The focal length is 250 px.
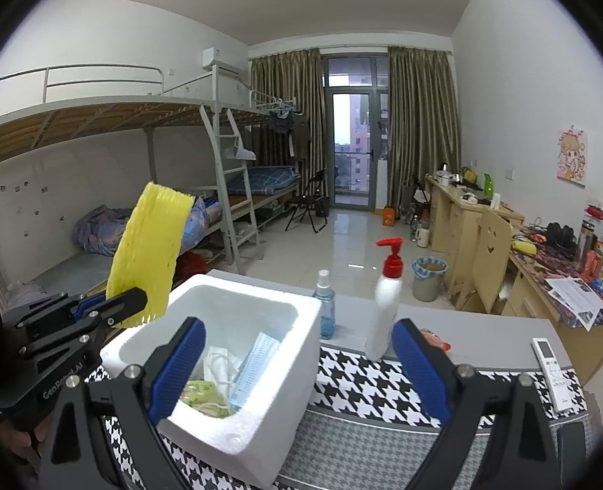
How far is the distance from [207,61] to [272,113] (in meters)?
1.293

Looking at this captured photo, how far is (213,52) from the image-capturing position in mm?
2366

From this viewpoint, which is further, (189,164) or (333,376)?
(189,164)

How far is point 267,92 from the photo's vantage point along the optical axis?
11.503 feet

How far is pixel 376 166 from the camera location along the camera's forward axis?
139.72 inches

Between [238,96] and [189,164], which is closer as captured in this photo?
[189,164]

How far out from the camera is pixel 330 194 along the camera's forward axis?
3933mm

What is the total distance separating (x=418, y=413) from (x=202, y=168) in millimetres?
3310

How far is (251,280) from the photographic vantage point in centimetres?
59.1

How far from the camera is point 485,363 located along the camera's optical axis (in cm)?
29.7

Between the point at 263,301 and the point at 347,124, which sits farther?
the point at 347,124

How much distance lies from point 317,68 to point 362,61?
2.405 ft

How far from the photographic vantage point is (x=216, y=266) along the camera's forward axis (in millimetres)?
2205

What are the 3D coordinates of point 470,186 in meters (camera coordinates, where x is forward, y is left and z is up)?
(2.183, -1.868, 0.662)

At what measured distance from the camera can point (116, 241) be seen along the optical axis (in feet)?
4.206

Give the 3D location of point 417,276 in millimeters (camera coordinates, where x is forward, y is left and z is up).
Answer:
(1589, -819, -221)

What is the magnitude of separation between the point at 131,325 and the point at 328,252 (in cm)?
238.1

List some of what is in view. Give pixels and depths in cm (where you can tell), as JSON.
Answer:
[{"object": "net", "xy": [148, 256]}, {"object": "box", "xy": [290, 363], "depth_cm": 17.1}, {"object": "bench", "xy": [378, 431], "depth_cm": 23.2}, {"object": "blue spray bottle", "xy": [325, 306]}, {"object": "mask", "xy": [254, 369], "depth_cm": 21.9}]
